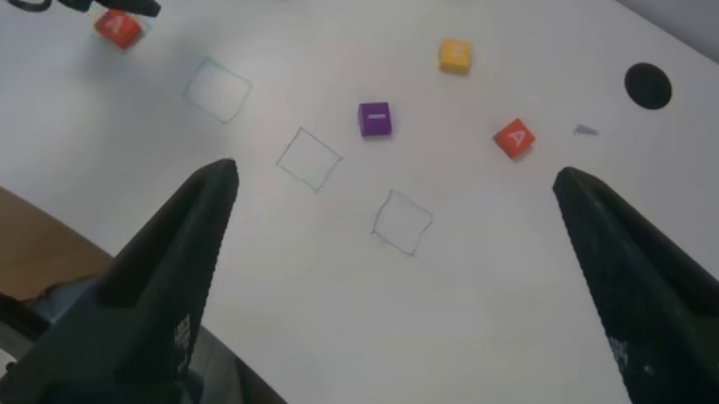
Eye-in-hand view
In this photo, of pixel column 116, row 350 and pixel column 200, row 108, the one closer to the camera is pixel column 116, row 350.
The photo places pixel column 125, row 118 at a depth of 0.42 m.
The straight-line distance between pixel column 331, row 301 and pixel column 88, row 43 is 0.35 m.
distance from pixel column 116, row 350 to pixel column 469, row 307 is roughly 0.39 m
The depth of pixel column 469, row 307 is 0.42 m.
